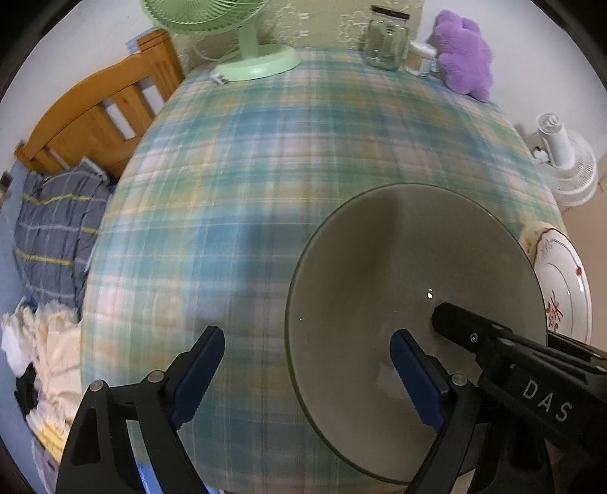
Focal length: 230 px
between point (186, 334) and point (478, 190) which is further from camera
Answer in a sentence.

Ranking point (186, 334) and point (478, 190) by depth, the farther comes out as point (478, 190).

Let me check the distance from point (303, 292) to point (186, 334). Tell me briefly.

Straight-line distance, point (303, 292) to point (186, 334): 141 mm.

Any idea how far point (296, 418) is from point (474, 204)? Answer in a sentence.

The distance separating point (296, 418) and point (474, 204) is roughly 180 mm.

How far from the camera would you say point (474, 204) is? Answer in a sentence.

In camera coordinates, point (474, 204) has a depth of 91 mm.

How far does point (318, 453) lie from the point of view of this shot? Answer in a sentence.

The z-distance from the camera to point (318, 453) is 137 mm.

